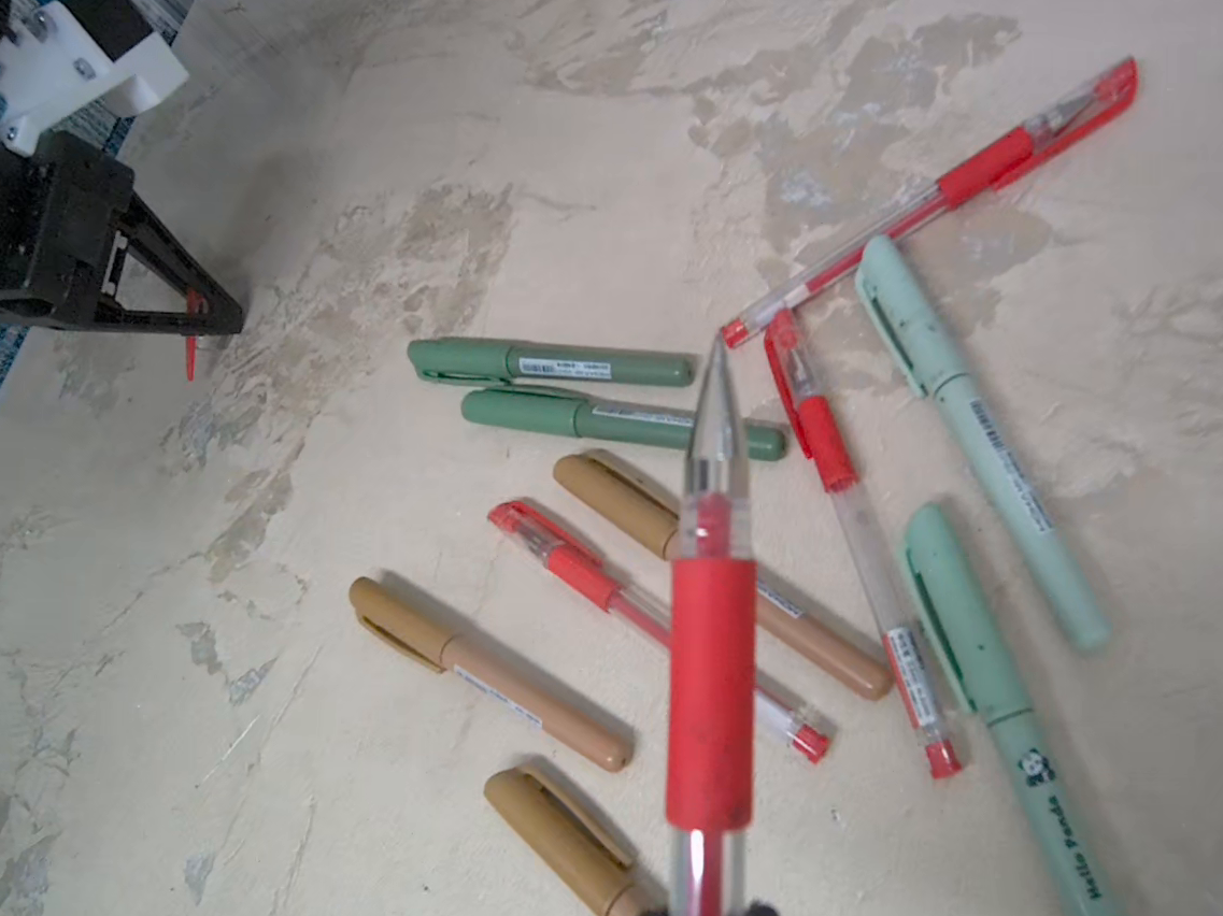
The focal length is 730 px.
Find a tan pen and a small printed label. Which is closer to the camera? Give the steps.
Tan pen: pixel (431, 643), depth ≈ 26.2 cm
Small printed label: pixel (1027, 495), depth ≈ 19.6 cm
Depths: 19.6 < 26.2
Answer: small printed label
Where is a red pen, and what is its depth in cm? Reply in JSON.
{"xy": [568, 558], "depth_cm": 25.2}
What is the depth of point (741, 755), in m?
0.089
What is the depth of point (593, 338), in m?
0.292
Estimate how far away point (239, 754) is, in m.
0.299
